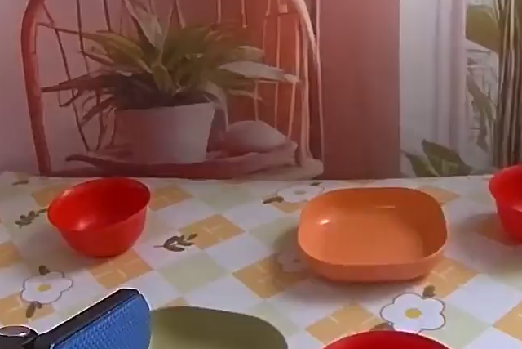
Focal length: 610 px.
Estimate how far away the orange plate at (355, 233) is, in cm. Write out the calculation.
Physical size ≈ 15.0 cm
Edges: (298, 237), (447, 232)
Size in pixels = √((447 - 298)² + (237 - 232)²) = 149 px
Distance = focal length · physical size / size in pixels = 610 · 15.0 / 149 = 61.4 cm
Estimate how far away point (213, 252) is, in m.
0.624
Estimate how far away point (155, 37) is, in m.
0.783
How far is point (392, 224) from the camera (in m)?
0.656
